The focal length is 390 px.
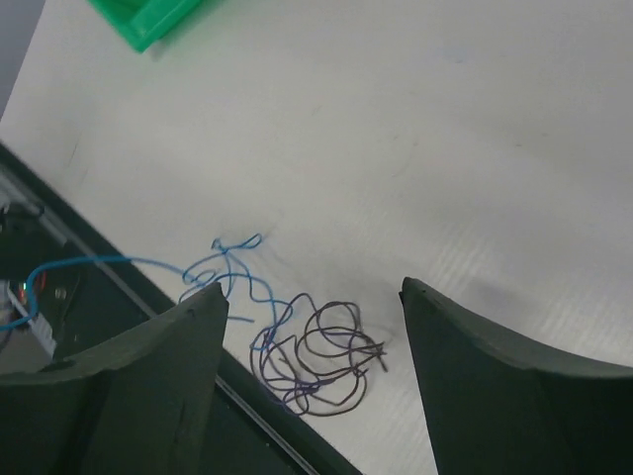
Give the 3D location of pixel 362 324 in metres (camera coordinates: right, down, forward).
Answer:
(0.034, 0.062, 0.294)

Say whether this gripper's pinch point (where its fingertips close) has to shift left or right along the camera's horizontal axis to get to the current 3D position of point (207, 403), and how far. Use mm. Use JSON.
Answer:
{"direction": "left", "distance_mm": 34}

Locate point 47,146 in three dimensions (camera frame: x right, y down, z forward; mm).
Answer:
(-368, -131, 522)

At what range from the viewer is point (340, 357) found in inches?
11.77

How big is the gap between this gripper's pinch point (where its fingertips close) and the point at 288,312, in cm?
18.1

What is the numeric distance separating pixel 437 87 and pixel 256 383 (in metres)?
0.280

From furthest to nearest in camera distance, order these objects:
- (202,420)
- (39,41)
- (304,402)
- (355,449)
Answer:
(39,41), (304,402), (355,449), (202,420)

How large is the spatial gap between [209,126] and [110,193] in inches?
6.24

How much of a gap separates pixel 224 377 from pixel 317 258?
0.462ft

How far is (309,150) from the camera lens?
331mm

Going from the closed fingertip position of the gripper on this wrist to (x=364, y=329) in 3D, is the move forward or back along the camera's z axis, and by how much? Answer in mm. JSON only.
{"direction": "forward", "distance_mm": 144}

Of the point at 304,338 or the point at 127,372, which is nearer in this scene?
the point at 127,372

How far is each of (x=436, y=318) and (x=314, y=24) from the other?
1.049ft

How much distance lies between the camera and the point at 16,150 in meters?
0.561

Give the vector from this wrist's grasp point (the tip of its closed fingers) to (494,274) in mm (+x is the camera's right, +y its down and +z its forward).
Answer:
(119, 4, 107)

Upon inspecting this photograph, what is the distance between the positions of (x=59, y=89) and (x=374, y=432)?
22.79 inches

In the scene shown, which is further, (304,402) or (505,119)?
(304,402)

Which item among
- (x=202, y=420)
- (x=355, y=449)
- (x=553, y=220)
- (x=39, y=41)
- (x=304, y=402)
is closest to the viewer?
(x=202, y=420)

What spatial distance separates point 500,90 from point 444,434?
244 mm

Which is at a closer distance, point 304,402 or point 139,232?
point 304,402

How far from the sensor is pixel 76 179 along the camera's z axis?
1.582 feet

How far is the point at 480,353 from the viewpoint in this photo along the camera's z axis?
0.081 m

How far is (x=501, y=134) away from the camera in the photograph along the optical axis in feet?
0.861

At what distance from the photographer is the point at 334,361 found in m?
0.301

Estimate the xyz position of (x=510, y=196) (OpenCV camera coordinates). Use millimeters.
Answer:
(129, -31, 256)

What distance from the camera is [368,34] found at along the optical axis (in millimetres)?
316

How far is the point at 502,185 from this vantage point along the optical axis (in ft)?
0.850
